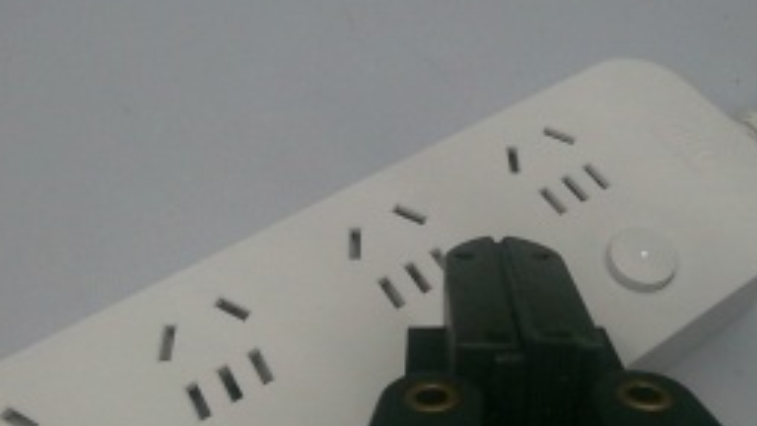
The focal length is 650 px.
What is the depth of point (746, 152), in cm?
15.2
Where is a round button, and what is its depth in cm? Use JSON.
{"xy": [640, 249], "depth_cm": 13.7}
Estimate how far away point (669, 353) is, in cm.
14.1
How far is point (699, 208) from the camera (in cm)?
14.4
